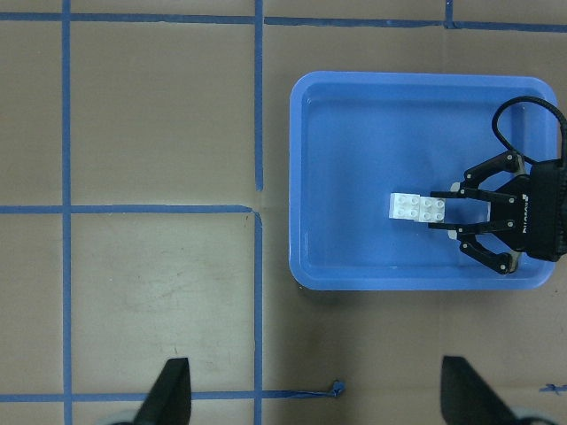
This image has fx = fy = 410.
lateral gap from the fingertips to the tray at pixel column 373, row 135: Right: 9.8 cm
jaw tips to the tray forward along the approach axis: 38.7 cm
Image up/down needed from the tool axis for the tray: Up
